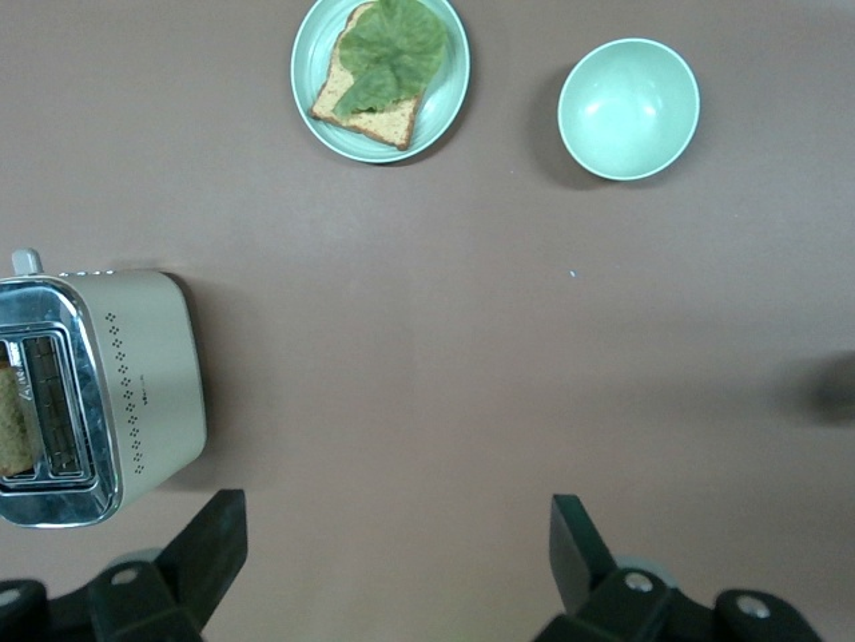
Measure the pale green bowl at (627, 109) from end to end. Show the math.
Physical size ~ 13.7 cm
Edges: (580, 60), (677, 158)
Size in the image = sqrt((677 - 580)**2 + (158 - 60)**2) = 138 px
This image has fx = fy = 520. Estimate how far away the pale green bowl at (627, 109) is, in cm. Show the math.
Depth = focal length * physical size / size in the image = 520 * 13.7 / 138 = 51.6 cm
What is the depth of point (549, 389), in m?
0.611
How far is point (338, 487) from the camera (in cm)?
66.3
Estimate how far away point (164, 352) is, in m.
0.582
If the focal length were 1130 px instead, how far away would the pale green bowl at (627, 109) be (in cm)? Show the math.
Depth = focal length * physical size / size in the image = 1130 * 13.7 / 138 = 112.2 cm
